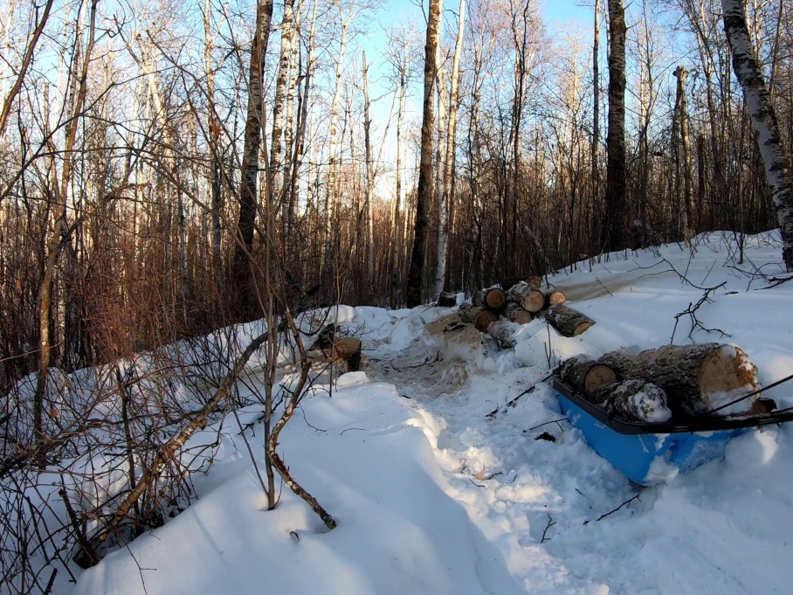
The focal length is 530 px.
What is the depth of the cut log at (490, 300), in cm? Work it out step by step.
Edges: (473, 299), (507, 299)
Actual size ≈ 39.2 cm
Size in pixels = 507 - 473 = 34 px
Depth = focal length × actual size / size in pixels = 530 × 39.2 / 34 = 611.1 cm
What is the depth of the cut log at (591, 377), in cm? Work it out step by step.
Edges: (565, 360), (609, 389)
Actual size ≈ 34.0 cm
Size in pixels = √((609 - 565)² + (389 - 360)²) = 53 px
Depth = focal length × actual size / size in pixels = 530 × 34.0 / 53 = 340.0 cm
